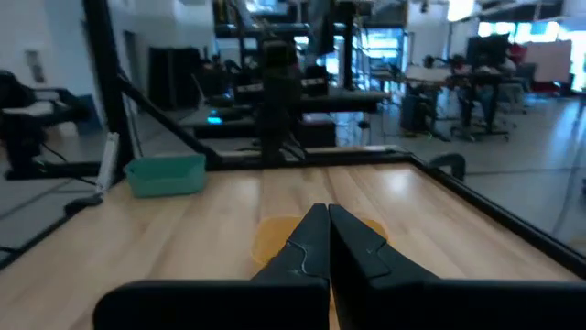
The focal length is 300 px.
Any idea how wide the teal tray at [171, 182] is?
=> Approximately 14.8 cm.
